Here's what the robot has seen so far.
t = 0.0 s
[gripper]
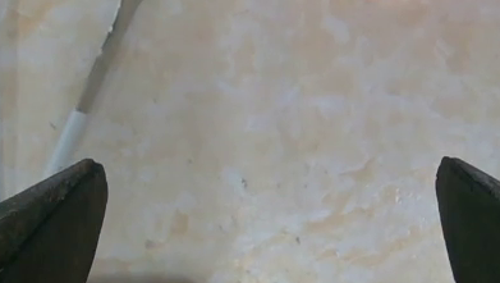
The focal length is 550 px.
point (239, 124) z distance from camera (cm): 42
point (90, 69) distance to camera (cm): 44
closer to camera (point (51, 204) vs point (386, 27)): point (51, 204)
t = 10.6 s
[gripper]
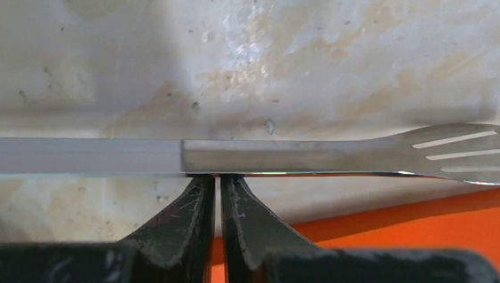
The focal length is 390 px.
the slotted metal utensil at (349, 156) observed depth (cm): 15
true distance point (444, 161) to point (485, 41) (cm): 5
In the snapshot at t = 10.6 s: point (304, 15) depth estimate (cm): 13
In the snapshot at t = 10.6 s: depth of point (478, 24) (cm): 15
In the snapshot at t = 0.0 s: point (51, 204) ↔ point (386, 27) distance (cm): 33
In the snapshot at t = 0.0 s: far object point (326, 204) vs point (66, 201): point (326, 204)
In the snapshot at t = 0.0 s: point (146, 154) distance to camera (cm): 43
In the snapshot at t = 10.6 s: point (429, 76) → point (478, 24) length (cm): 3
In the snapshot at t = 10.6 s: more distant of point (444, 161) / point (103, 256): point (444, 161)
